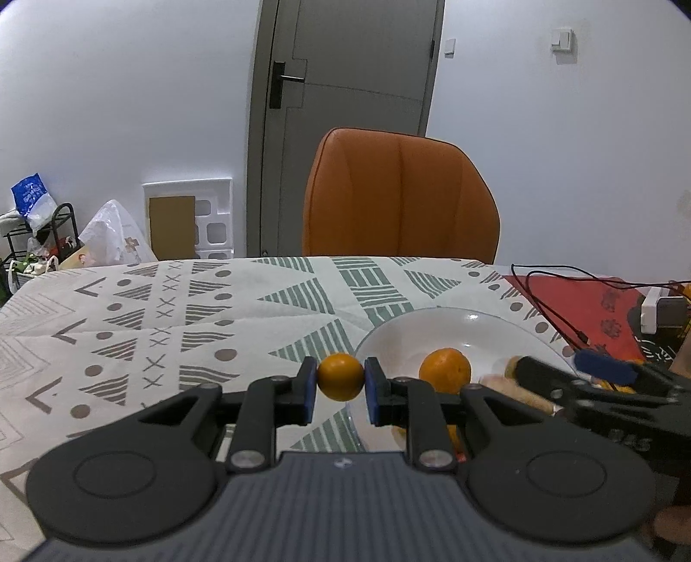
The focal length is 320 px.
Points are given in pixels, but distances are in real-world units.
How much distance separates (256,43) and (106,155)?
89.2cm

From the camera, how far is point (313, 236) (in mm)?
543

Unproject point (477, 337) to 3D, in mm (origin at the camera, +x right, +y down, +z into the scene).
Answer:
(123, 45, 273)

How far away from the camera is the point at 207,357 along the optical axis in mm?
240

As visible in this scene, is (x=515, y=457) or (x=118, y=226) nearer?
(x=515, y=457)

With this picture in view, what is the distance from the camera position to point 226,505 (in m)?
0.044

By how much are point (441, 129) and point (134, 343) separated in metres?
1.539

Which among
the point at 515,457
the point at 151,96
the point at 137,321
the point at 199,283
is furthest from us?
the point at 151,96

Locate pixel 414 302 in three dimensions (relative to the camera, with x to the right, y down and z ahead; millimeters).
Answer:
(79, 15, 349)

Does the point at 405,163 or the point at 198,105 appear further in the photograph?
the point at 198,105

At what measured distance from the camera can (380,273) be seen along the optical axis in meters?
0.401

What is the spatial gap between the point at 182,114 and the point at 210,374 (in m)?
1.436

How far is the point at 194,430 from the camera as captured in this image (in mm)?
67

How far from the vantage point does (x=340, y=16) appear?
43.03 inches

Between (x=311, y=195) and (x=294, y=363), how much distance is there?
1.180ft

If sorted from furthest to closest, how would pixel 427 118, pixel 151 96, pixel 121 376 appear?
pixel 427 118, pixel 151 96, pixel 121 376

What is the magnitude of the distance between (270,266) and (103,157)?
1465 mm

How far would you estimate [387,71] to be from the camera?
1292mm

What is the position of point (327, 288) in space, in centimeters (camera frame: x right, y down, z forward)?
(-1.7, -0.1, 35.5)

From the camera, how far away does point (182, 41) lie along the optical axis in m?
0.986

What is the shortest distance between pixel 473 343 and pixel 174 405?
10.04 inches

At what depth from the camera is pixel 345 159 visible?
0.575 m

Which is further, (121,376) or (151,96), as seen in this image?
(151,96)
